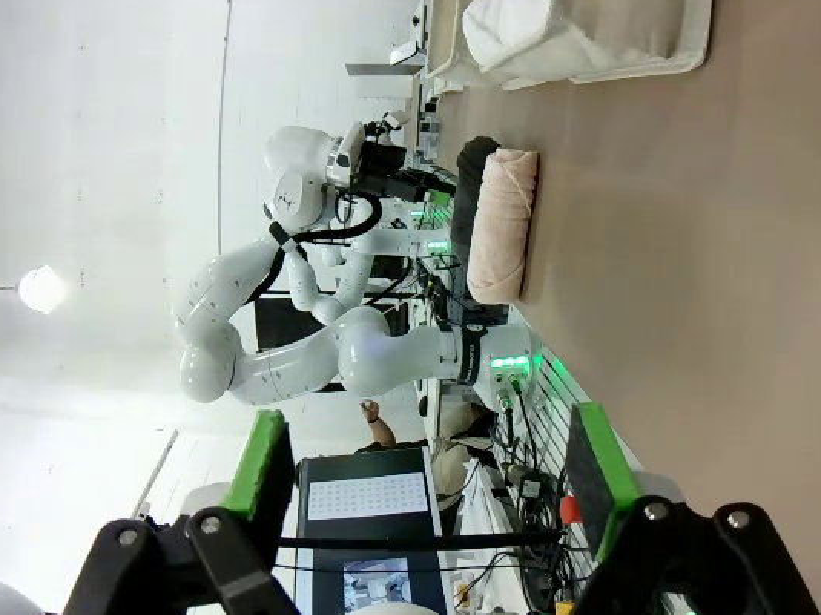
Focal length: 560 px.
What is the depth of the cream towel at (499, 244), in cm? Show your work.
Actual size ≈ 21.0 cm
Endpoints: (491, 303), (512, 151)
Apparent size = √((512 - 491)² + (303 - 151)²) = 153 px
Distance from the camera = focal length × actual size / apparent size = 560 × 21.0 / 153 = 76.9 cm
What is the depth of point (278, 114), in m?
4.717
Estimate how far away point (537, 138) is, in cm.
74.1
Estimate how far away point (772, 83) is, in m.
0.286
